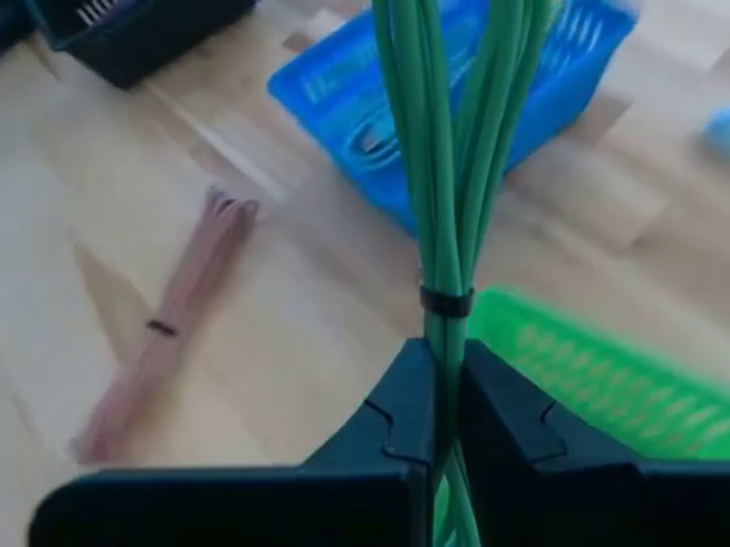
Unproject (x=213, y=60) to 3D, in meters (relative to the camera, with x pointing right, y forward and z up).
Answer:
(-0.114, 0.385, 0.163)

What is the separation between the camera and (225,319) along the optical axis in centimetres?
27.9

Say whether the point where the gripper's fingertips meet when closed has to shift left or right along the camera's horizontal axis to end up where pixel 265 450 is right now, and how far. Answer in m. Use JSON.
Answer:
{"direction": "left", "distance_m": 0.067}

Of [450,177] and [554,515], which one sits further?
[450,177]

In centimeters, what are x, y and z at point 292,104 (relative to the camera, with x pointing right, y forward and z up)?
(-3.8, 26.7, 9.1)

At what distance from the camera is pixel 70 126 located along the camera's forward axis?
15.49 inches

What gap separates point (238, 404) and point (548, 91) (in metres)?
0.213

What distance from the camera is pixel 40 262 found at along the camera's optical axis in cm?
33.7

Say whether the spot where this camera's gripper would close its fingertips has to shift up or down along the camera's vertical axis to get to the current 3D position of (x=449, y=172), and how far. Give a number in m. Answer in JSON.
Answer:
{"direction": "up", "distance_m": 0.038}

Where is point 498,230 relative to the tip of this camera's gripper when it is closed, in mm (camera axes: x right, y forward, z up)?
(52, 150, 42)

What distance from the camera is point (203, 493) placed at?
0.036m

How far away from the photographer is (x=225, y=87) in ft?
1.202

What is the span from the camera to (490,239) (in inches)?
10.10

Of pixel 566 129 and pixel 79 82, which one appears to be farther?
pixel 79 82

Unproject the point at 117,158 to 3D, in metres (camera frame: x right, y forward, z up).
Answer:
(-0.175, 0.363, 0.082)

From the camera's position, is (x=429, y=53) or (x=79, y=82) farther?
(x=79, y=82)

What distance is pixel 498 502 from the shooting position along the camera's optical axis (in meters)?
0.068

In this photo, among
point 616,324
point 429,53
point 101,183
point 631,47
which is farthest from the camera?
point 101,183

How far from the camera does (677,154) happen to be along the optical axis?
0.249 metres

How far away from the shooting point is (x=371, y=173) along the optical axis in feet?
0.956

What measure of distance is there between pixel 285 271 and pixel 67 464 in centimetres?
15.0

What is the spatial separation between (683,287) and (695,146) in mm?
84

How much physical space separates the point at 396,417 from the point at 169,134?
0.345 metres

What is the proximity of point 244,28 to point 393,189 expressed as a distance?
21.2cm

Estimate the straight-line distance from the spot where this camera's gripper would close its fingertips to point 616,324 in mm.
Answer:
149

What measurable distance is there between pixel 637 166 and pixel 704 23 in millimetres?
116

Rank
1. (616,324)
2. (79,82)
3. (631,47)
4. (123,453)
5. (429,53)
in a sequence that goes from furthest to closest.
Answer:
(79,82) → (631,47) → (123,453) → (616,324) → (429,53)
